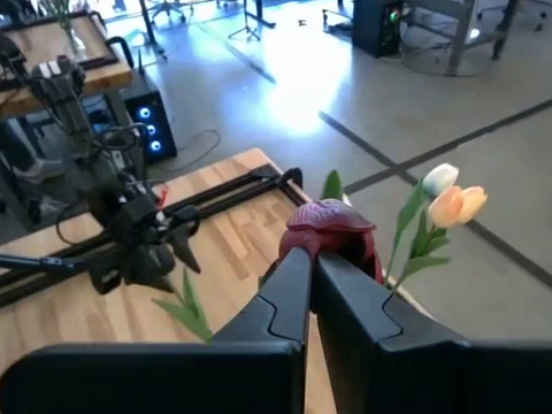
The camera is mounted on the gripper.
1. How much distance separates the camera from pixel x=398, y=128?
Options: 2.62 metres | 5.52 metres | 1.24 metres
2.62 metres
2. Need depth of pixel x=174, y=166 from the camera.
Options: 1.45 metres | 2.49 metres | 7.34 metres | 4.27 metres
2.49 metres
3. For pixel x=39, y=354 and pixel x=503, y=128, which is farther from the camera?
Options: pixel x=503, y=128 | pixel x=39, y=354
pixel x=503, y=128
